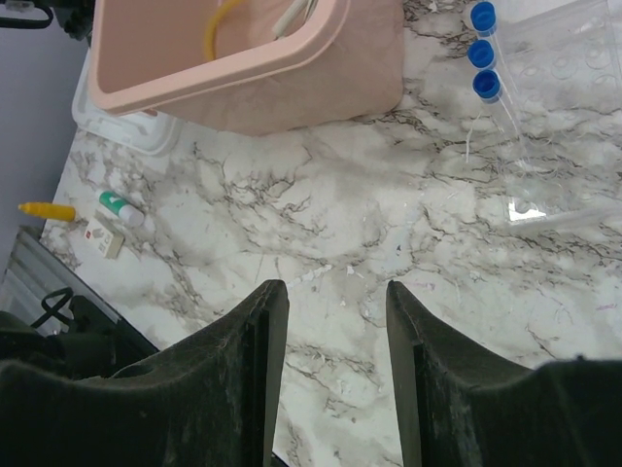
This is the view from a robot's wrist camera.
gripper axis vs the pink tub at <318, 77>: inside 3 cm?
yes
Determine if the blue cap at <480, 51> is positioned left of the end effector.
no
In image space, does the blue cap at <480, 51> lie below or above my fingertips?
In the photo, the blue cap at <480, 51> is above the fingertips.
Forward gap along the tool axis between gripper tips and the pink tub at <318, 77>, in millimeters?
Roughly 154 mm.
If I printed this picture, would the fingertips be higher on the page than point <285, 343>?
Yes.
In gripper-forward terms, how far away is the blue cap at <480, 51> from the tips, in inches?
Around 5.4 in to go.
